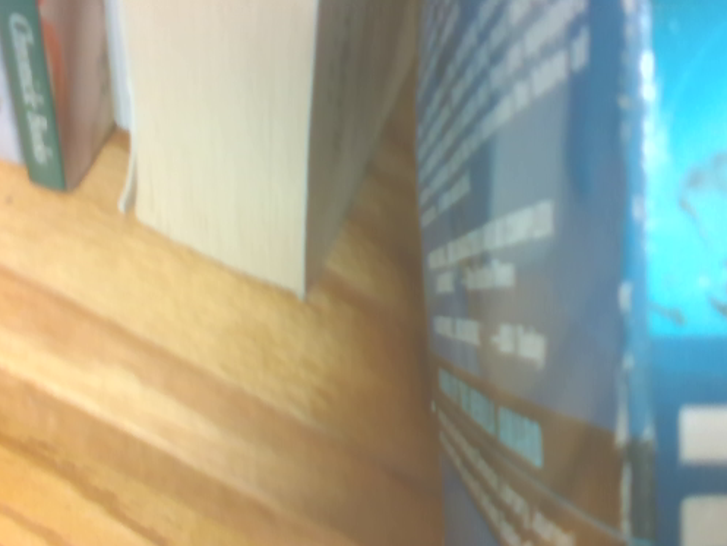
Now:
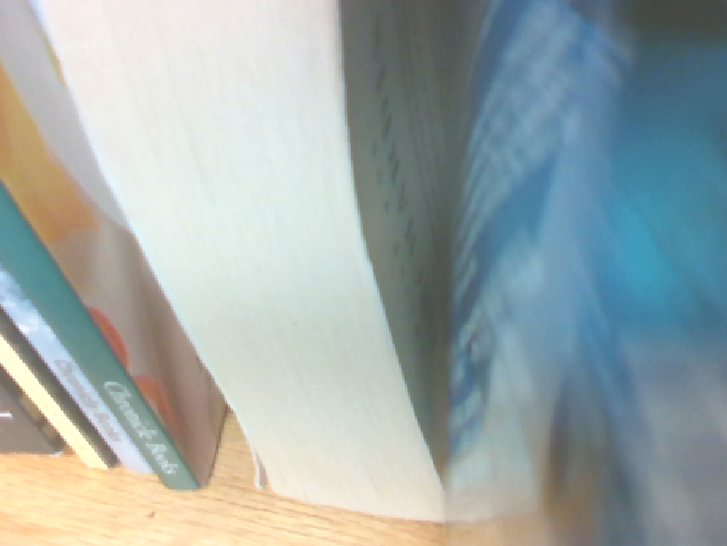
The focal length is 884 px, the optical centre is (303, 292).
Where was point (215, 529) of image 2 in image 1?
[69, 232]
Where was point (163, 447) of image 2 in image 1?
[44, 123]
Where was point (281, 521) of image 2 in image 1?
[135, 245]
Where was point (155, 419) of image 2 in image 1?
[47, 85]
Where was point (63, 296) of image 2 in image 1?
out of view
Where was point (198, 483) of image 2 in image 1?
[64, 185]
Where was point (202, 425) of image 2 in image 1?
[84, 129]
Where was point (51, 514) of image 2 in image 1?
out of view
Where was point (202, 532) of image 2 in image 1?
[55, 231]
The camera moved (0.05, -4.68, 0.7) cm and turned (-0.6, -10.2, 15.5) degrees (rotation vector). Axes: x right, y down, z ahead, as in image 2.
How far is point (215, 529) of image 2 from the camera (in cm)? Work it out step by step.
Match in image 1: (69, 232)
Lens distortion: small
Without the rotation = (69, 232) rotated by (0.6, 10.2, -15.5) degrees = (221, 267)
Disparity in y = 267 - 529 = -262 px
Pixels from centre = 267 - 292 = -25 px
Depth = (focal length · move down - pixels from centre · move ahead) / disparity = (884 · (-4.68) - (-25) · 0.7) / (-262) = (-4137.12 - (-17.5)) / (-262) = -4119.62 / (-262) = 15.7 cm
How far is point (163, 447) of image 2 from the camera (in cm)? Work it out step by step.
Match in image 1: (44, 123)
Lens distortion: small
Without the rotation = (44, 123) rotated by (0.6, 10.2, -15.5) degrees = (171, 172)
Disparity in y = 172 - 447 = -275 px
Pixels from centre = 172 - 292 = -120 px
Depth = (focal length · move down - pixels from centre · move ahead) / disparity = (884 · (-4.68) - (-120) · 0.7) / (-275) = (-4137.12 - (-84)) / (-275) = -4053.12 / (-275) = 14.7 cm
